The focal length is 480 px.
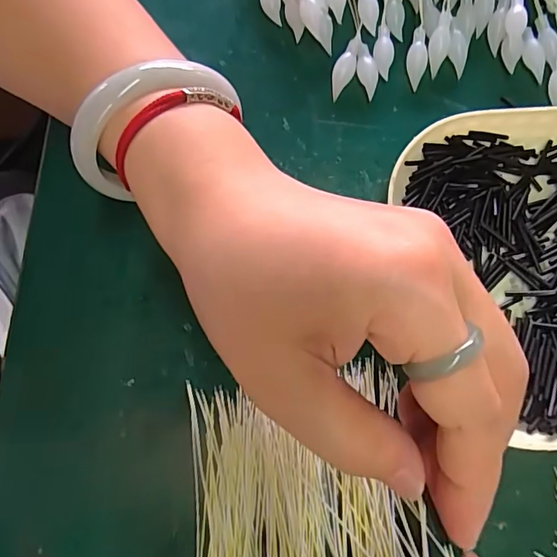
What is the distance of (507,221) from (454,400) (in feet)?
0.426

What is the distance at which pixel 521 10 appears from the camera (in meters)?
0.224

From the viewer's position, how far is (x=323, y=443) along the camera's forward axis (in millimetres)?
137

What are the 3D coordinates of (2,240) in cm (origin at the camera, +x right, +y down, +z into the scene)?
(-21.3, -3.4, 39.3)

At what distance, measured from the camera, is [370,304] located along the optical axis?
0.367 ft

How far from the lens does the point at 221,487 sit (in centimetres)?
20.0

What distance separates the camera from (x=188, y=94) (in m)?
0.159

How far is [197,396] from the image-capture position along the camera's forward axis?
0.691 feet

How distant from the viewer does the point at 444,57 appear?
23.2 centimetres

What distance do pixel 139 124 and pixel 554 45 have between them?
0.706 feet

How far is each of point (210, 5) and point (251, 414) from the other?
209 mm

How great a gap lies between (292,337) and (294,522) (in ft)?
0.323

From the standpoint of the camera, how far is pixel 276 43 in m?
0.242

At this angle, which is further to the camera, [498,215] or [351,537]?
[498,215]

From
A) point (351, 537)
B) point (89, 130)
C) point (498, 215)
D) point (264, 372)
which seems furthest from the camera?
point (498, 215)

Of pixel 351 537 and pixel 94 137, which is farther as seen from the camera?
pixel 351 537

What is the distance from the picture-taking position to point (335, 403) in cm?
13.3

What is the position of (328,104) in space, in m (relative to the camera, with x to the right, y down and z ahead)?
(0.026, -0.090, 0.234)

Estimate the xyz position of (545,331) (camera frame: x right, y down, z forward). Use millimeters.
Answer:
(115, 21, 207)

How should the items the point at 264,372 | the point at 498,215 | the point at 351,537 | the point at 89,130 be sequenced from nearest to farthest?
the point at 264,372 → the point at 89,130 → the point at 351,537 → the point at 498,215

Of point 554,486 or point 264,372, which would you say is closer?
point 264,372

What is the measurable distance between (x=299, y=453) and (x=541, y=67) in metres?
0.221
